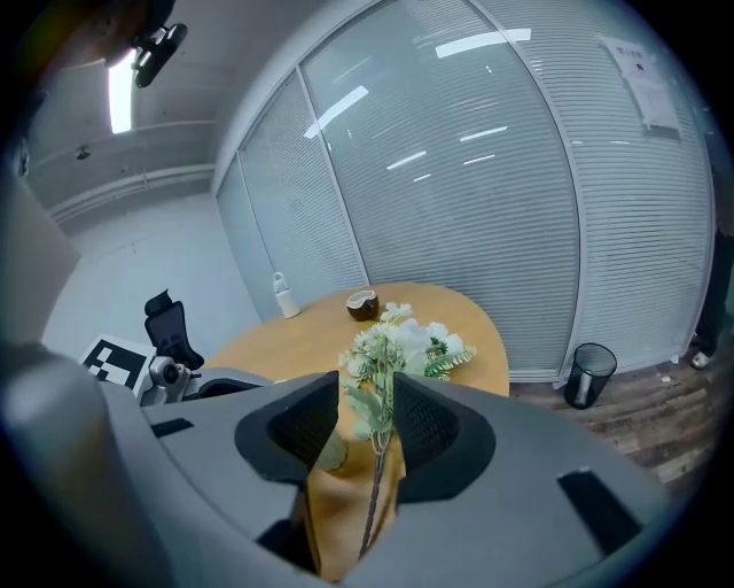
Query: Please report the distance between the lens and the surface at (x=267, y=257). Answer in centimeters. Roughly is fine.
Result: Looks like 158 cm.
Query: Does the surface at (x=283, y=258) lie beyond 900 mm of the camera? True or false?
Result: true
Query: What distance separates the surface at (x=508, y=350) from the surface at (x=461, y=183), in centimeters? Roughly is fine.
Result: I'd say 86 cm.
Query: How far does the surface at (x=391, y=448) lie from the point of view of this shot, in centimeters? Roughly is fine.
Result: 15 cm, roughly.
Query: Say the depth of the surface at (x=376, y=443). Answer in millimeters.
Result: Looks like 159 mm.
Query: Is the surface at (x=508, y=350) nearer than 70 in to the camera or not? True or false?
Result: true
